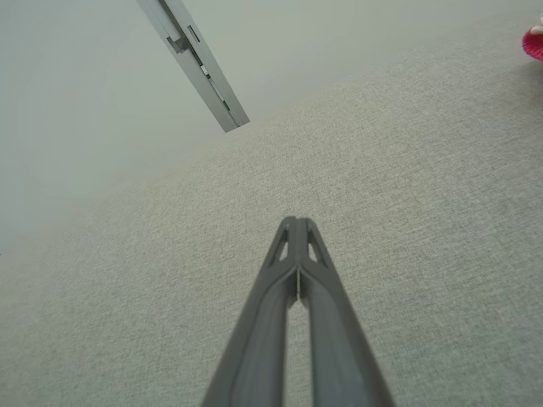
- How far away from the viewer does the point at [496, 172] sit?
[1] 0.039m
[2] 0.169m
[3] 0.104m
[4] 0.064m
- 2
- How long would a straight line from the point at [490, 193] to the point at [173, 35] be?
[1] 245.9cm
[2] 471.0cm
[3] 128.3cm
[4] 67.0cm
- 4
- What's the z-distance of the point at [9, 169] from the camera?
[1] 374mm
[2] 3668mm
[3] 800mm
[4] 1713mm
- 3
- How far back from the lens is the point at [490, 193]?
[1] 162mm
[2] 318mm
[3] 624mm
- 1
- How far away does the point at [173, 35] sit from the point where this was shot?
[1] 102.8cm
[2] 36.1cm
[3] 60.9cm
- 3
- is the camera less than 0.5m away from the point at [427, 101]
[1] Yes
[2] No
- 1
